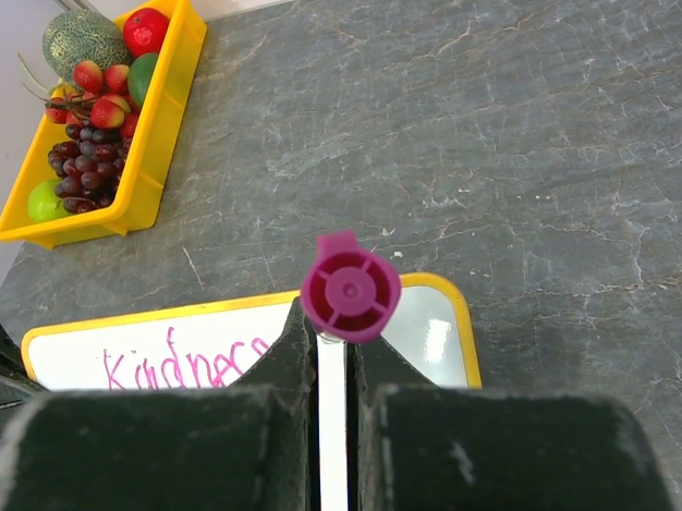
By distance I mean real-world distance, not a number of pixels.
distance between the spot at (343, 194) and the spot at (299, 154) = 8.3 centimeters.
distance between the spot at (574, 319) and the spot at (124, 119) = 56.5 centimeters.
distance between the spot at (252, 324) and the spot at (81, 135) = 46.8 centimeters.
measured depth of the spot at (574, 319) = 28.3 centimeters.
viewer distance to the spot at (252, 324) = 22.7 centimeters.
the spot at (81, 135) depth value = 54.4 centimeters.
